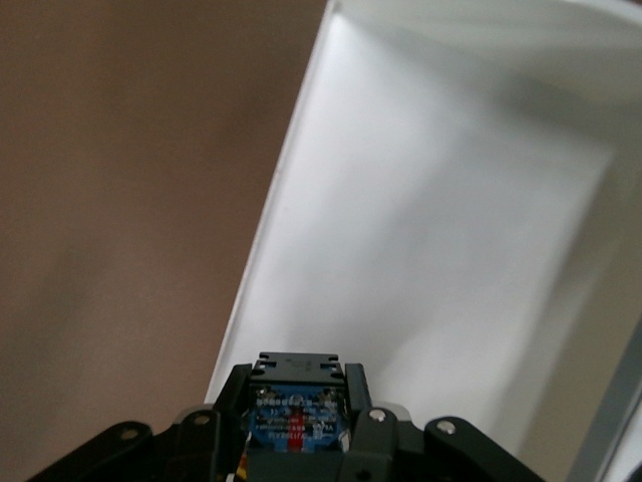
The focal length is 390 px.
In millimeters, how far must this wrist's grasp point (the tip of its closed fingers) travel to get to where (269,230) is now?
70

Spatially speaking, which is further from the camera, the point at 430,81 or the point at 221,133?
the point at 221,133

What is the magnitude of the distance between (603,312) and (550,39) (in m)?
0.133

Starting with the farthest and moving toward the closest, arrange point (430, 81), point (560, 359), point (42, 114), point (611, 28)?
point (42, 114) > point (560, 359) > point (430, 81) > point (611, 28)

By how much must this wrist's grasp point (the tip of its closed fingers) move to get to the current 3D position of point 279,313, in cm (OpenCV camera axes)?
(-1.1, -2.5, 2.7)

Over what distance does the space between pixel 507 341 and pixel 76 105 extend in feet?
1.360

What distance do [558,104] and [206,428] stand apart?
0.197 metres

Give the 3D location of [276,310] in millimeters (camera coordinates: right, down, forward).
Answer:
(-23, 33, 190)

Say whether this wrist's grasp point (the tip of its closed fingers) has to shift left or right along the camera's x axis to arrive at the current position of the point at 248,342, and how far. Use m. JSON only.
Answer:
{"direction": "left", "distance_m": 0.026}

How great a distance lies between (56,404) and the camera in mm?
415

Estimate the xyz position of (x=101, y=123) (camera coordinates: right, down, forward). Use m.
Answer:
(-0.215, -0.116, 0.372)

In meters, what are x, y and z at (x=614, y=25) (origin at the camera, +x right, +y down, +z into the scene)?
(0.092, -0.069, 0.123)

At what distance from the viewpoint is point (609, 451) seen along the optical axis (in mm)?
126

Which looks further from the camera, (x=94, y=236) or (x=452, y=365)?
(x=94, y=236)

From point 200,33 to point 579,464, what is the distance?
1.351ft

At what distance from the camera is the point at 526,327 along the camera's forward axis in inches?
7.69

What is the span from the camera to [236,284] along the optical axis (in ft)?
1.318

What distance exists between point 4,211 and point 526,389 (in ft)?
1.549

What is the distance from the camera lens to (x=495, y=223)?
7.38 inches

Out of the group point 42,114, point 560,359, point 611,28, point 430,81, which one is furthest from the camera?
point 42,114

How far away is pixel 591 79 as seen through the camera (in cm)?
16.0

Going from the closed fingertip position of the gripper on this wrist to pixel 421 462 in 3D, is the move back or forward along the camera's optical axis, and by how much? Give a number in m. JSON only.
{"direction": "back", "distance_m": 0.060}

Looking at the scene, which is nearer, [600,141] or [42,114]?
[600,141]

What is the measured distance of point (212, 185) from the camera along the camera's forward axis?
1.265 ft

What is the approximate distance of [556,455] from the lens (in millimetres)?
198

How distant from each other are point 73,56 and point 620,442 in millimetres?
473

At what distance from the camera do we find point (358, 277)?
189 millimetres
